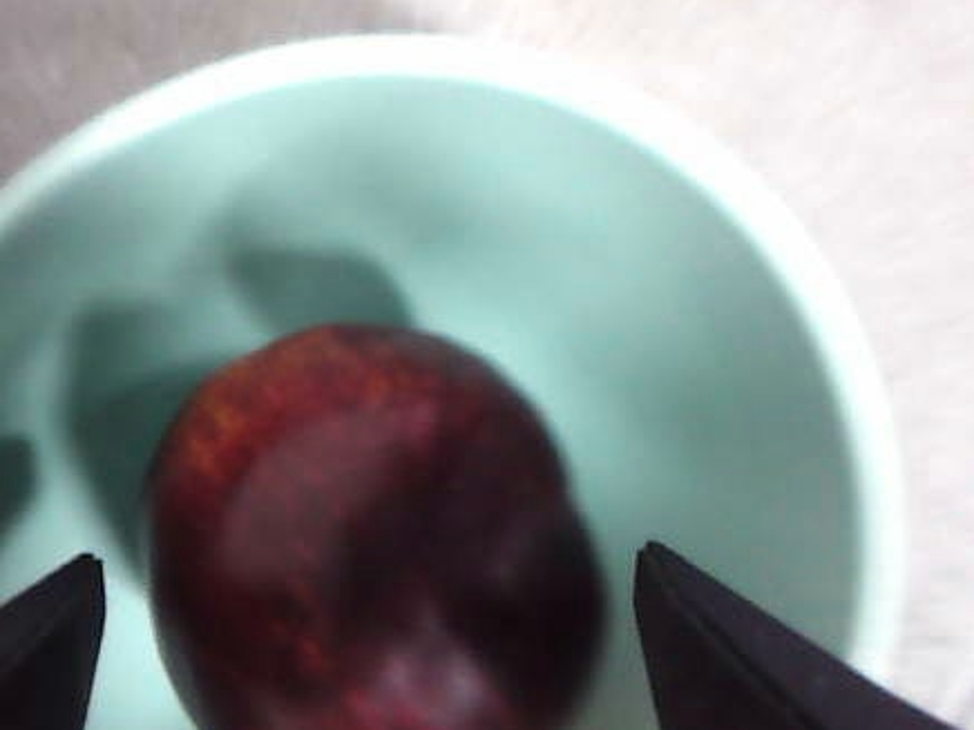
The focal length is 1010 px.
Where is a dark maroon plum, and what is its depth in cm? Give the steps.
Location: (369, 568)
Opposite edges: (164, 649), (568, 494)
Size in the image = sqrt((568 - 164)^2 + (649 - 494)^2) = 433 px
Physical size ≈ 5.2 cm
Distance from the camera = focal length * physical size / size in the image = 1010 * 5.2 / 433 = 12.1 cm
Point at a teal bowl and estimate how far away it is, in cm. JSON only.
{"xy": [660, 277], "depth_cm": 13.6}
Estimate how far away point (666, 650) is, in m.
0.110
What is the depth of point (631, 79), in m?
0.171
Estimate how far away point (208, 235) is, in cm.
14.1
